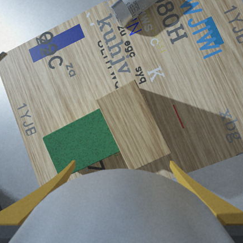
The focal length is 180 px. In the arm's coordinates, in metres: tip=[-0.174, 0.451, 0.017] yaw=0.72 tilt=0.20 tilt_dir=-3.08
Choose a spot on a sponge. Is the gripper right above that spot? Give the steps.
Sponge: pixel (81, 142)
Spot straight below the gripper: (128, 153)
Offset right in the picture: about -0.068 m
Offset up in the picture: about 0.003 m
Picture right, in the arm's axes = (cos(yaw), sin(yaw)) = (cos(0.72), sin(0.72)) = (0.752, 0.659)
Picture up, in the arm's axes = (-sin(yaw), cos(yaw)) = (-0.659, 0.752)
Move = offset right * picture right + offset up * picture up = -0.068 * (0.752, 0.659) + 0.003 * (-0.659, 0.752) = (-0.053, -0.043) m
New position = tip + move = (-0.174, 0.451) + (-0.053, -0.043) = (-0.227, 0.408) m
Length of the move = sqrt((-0.053)^2 + (-0.043)^2) = 0.068 m
Lined up (within 0.02 m)? 0.068 >= 0.02, so no
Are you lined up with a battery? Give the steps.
Battery: pixel (134, 2)
Spot straight below the gripper: (128, 153)
Offset right in the picture: about 0.002 m
Offset up in the picture: about 0.192 m
Picture right, in the arm's axes = (cos(yaw), sin(yaw)) = (cos(0.72), sin(0.72)) = (0.752, 0.659)
Picture up, in the arm's axes = (-sin(yaw), cos(yaw)) = (-0.659, 0.752)
Move = offset right * picture right + offset up * picture up = 0.002 * (0.752, 0.659) + 0.192 * (-0.659, 0.752) = (-0.125, 0.146) m
New position = tip + move = (-0.174, 0.451) + (-0.125, 0.146) = (-0.299, 0.597) m
Length of the move = sqrt((-0.125)^2 + 0.146^2) = 0.192 m
Lined up (within 0.02 m)? 0.192 >= 0.02, so no
